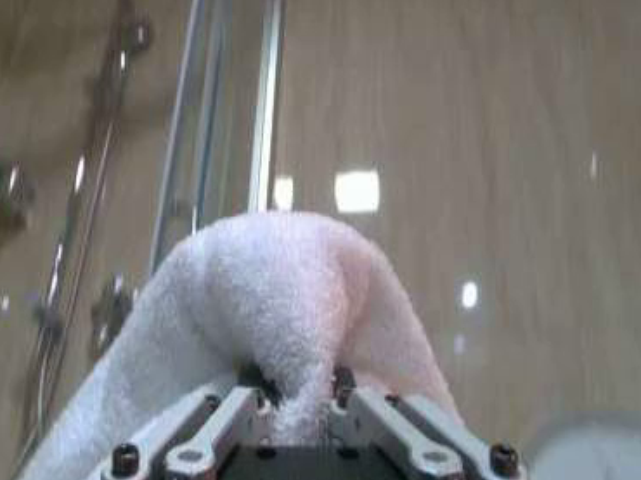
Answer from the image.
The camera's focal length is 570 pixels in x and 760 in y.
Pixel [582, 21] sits 1.54m from the camera.
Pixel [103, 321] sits 1.25m from the camera.
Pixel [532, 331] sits 1.23m from the camera.
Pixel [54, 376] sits 1.26m from the camera.
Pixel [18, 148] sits 1.50m from the camera.
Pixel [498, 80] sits 1.48m from the camera.
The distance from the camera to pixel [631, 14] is 1.53m.
